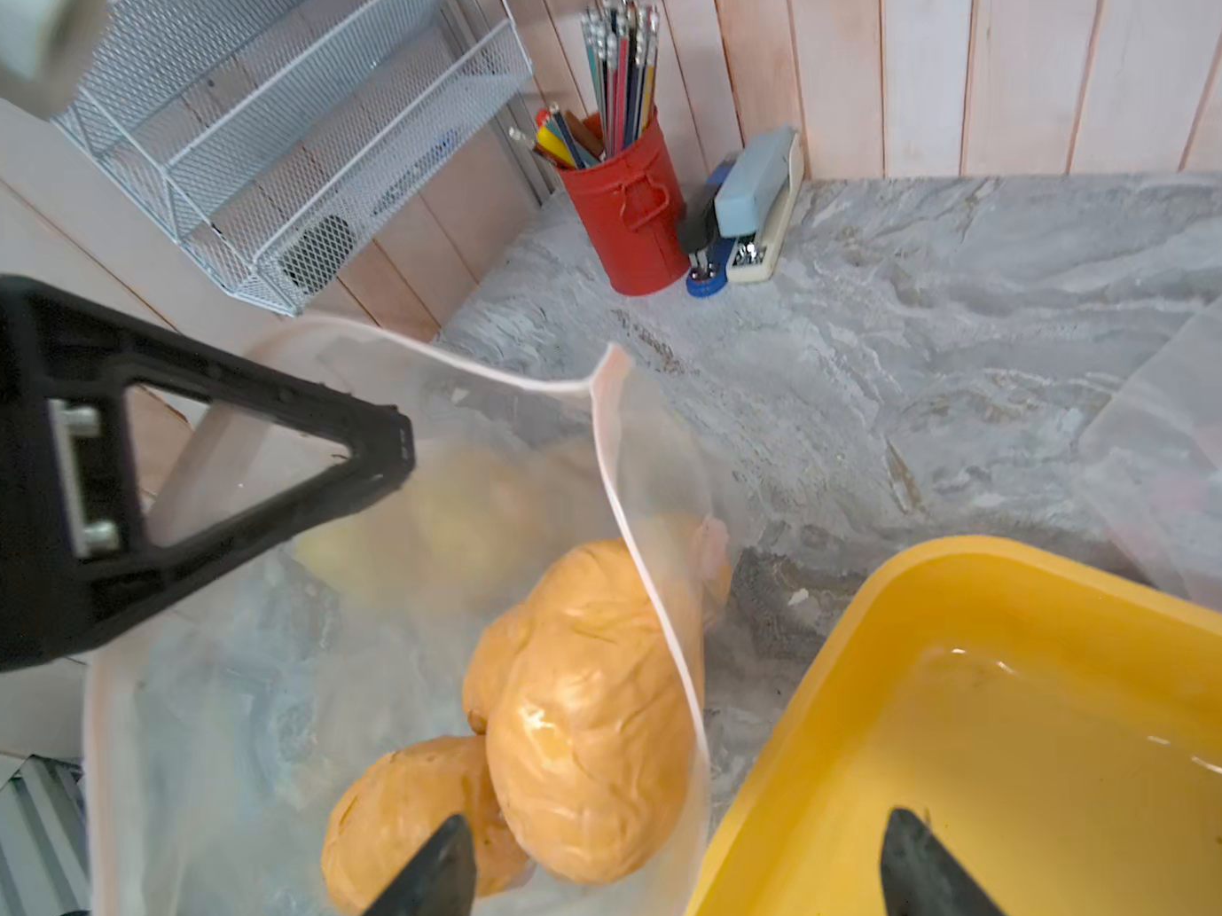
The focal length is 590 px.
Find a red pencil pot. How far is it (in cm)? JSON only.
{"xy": [624, 196], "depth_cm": 48.2}
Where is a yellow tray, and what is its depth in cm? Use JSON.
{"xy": [1098, 732], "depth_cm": 26.1}
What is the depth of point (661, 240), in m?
0.523
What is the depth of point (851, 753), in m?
0.283
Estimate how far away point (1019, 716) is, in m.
0.273
